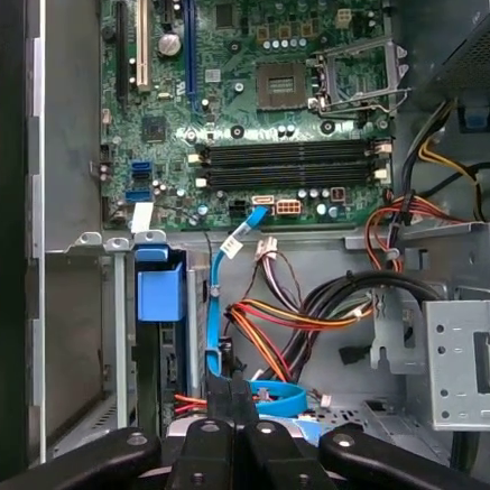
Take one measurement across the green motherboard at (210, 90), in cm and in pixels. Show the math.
Actual size ≈ 23.6 cm
Opposite edges: (102, 90), (385, 90)
Size in the image = 385 − 102 = 283 px
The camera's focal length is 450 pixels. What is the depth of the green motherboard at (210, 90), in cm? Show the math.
Distance from the camera = focal length × actual size / size in the image = 450 × 23.6 / 283 = 37.5 cm
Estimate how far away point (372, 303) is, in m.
0.314
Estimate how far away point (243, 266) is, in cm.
37.6
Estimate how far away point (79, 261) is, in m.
0.339
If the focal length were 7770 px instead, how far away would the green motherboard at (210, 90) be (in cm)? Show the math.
Distance from the camera = focal length × actual size / size in the image = 7770 × 23.6 / 283 = 648.0 cm
